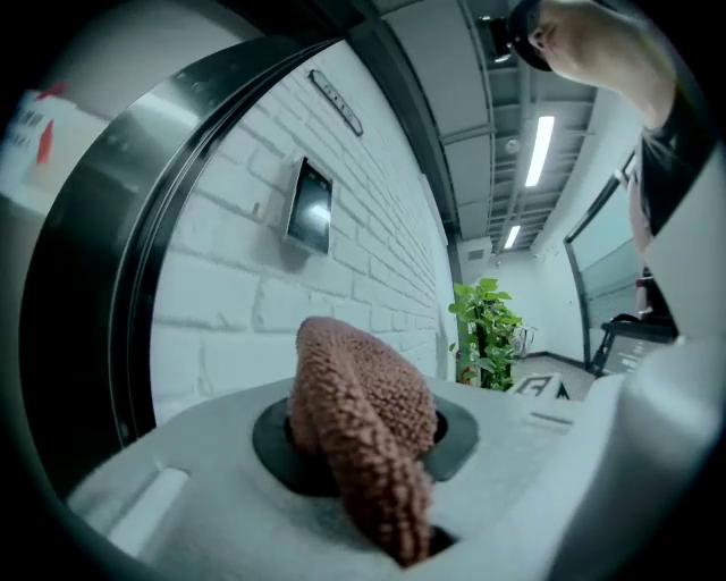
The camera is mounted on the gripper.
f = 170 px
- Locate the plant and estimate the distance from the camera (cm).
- <489, 328>, 117 cm
